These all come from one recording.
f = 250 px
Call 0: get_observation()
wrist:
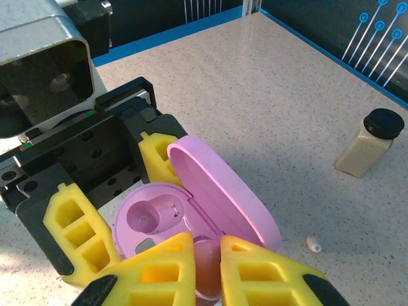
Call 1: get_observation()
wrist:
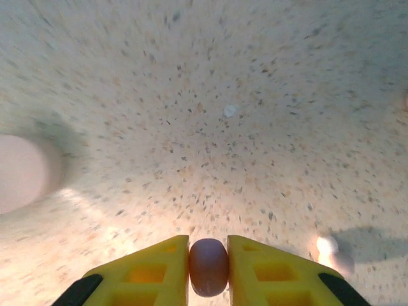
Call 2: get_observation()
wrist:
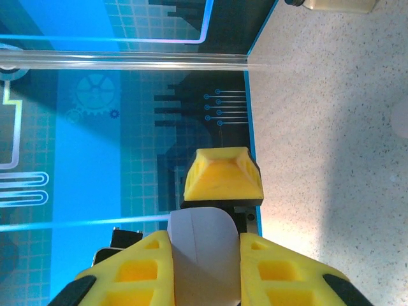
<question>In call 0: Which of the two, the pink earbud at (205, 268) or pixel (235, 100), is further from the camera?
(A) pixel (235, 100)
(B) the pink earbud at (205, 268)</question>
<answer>A</answer>
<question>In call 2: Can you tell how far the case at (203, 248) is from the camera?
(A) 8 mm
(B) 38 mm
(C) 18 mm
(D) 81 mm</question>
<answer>D</answer>
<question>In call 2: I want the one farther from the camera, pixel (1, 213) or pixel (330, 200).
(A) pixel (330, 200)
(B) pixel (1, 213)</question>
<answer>B</answer>
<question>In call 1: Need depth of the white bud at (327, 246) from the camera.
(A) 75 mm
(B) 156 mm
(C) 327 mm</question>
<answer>B</answer>
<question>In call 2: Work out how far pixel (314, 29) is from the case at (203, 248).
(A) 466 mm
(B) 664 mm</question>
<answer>A</answer>
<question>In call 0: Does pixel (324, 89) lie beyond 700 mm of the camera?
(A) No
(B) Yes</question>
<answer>A</answer>
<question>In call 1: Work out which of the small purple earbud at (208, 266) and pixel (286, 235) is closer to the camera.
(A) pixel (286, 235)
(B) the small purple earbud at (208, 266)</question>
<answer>B</answer>
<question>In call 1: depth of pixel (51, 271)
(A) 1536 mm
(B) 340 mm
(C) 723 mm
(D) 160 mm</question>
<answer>D</answer>
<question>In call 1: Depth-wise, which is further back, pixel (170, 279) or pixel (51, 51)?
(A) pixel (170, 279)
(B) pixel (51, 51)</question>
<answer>B</answer>
